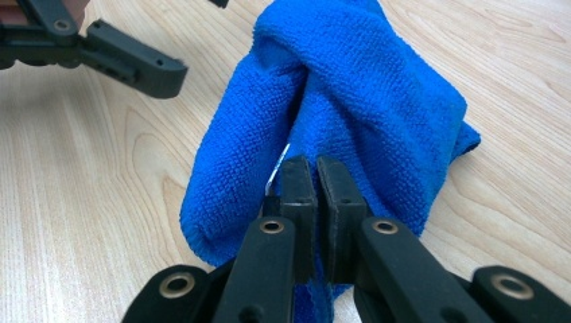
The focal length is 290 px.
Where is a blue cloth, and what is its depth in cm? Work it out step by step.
Pixel: (336, 92)
Opposite edges: (222, 100), (434, 197)
Size in the image = √((434 − 222)² + (197 − 100)²) = 233 px
True size ≈ 9.1 cm
Depth = focal length × true size ÷ size in the image = 290 × 9.1 ÷ 233 = 11.3 cm
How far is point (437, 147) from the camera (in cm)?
11.7
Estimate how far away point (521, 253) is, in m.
0.129
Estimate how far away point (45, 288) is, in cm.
13.7
